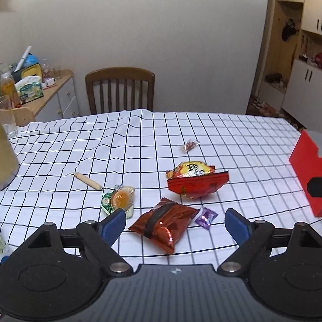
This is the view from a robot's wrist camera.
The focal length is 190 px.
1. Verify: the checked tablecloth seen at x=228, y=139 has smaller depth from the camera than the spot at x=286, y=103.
yep
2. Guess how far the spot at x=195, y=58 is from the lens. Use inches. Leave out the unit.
42.3
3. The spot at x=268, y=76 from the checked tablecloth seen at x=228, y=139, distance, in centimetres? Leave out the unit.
282.1
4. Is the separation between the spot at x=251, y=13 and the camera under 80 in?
yep
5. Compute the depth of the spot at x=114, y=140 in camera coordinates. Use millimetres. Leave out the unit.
480
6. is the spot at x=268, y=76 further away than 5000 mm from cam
nope
